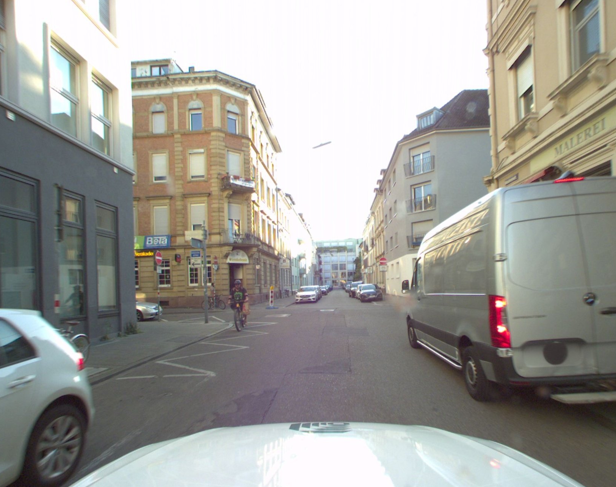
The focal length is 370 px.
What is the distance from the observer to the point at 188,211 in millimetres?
27172

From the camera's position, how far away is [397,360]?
22.6 ft

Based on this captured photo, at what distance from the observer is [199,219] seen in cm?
2718

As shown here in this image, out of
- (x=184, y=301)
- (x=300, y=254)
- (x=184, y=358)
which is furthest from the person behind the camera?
(x=300, y=254)

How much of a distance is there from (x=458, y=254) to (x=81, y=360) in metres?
4.63

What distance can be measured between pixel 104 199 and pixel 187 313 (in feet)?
43.4

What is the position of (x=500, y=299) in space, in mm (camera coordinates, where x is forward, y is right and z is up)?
(4017, 2156, -620)

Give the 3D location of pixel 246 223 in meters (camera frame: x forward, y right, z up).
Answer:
(28.21, -4.59, 1.40)

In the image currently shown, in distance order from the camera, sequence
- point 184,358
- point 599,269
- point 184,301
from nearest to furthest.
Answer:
point 599,269 → point 184,358 → point 184,301

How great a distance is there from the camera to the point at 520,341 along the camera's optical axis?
12.6ft

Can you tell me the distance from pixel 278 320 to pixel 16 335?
12.7m

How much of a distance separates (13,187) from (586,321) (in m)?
11.2

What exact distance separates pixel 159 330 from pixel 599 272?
1220cm

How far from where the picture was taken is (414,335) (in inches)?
329

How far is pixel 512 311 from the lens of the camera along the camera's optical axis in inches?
154

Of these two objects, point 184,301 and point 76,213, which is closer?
point 76,213

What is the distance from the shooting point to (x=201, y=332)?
478 inches

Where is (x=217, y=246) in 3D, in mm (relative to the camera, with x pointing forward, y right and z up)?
(26567, -6442, -281)

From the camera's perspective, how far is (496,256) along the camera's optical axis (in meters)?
4.04

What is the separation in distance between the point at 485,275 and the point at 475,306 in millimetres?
504

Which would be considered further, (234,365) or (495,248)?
(234,365)

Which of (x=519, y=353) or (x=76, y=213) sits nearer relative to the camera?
(x=519, y=353)

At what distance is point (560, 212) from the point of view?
13.2 ft
